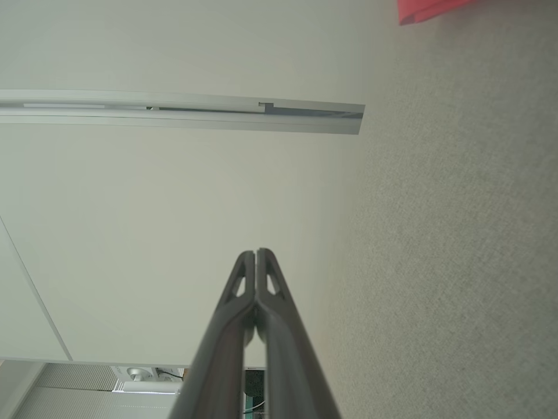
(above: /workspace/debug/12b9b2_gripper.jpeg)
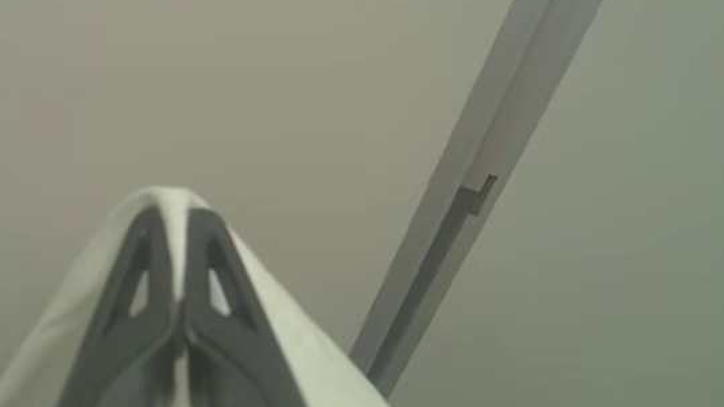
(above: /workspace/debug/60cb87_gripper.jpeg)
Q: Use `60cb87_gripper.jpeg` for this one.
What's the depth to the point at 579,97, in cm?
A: 53.7
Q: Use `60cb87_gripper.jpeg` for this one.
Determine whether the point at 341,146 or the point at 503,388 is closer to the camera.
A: point at 341,146
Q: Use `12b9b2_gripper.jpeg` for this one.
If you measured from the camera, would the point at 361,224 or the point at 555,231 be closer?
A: point at 555,231
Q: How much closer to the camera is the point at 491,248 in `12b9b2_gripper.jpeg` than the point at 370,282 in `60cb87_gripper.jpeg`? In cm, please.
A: 39.0
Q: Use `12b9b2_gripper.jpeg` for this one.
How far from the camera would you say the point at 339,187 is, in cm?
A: 79.4
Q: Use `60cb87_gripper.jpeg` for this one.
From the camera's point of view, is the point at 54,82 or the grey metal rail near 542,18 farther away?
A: grey metal rail near 542,18
